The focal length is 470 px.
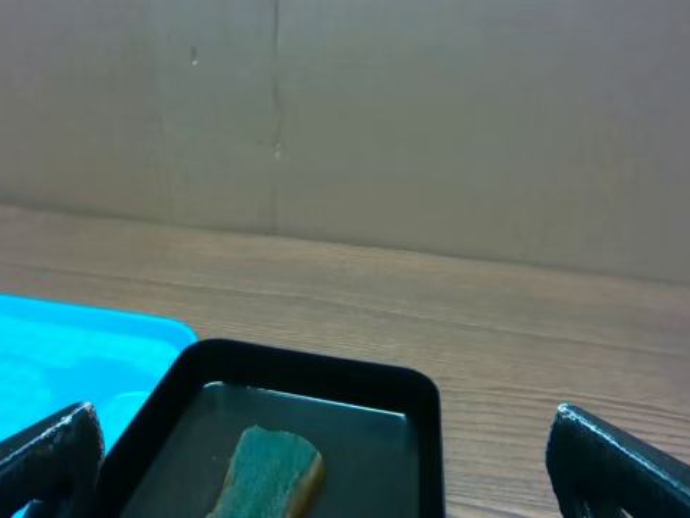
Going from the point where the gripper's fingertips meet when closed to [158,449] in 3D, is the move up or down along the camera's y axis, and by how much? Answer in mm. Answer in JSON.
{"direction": "down", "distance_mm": 89}

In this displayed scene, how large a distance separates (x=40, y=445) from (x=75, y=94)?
0.651 metres

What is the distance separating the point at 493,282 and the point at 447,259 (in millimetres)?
72

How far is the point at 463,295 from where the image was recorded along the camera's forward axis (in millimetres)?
532

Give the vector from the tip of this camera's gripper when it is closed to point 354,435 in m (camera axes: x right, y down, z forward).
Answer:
(0.011, 0.089, 0.232)

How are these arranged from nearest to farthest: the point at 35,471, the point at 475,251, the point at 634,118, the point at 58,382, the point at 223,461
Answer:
the point at 35,471 < the point at 223,461 < the point at 58,382 < the point at 634,118 < the point at 475,251

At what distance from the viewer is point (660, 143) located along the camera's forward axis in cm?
54.1

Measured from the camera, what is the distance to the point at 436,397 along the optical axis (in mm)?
315

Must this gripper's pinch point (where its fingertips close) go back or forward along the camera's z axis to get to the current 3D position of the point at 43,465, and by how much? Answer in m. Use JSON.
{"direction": "back", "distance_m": 0.021}

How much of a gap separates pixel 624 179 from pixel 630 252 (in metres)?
0.099

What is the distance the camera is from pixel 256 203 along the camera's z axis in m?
0.634

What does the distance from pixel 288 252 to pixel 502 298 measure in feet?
0.868

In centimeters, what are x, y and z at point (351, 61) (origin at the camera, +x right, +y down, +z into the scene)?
(0.7, -22.9, 53.8)

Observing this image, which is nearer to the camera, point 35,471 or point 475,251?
point 35,471

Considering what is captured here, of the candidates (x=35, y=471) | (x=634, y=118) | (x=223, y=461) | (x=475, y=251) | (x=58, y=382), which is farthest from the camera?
(x=475, y=251)

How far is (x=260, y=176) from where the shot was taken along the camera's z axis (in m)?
0.614

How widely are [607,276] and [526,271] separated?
101 millimetres

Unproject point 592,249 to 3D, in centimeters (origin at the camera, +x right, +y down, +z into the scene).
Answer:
(31.5, -1.2, 60.6)

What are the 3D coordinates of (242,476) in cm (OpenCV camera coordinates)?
(-5.8, 12.3, 26.0)

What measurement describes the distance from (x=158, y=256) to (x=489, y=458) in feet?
1.411

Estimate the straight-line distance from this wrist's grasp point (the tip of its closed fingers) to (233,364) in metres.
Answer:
0.276

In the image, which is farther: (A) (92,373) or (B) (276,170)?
(B) (276,170)

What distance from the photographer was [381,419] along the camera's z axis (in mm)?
342

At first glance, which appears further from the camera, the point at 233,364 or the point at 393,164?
the point at 393,164

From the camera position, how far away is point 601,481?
0.080 metres

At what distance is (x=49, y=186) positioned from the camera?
66.2 centimetres

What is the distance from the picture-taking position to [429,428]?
0.313 m
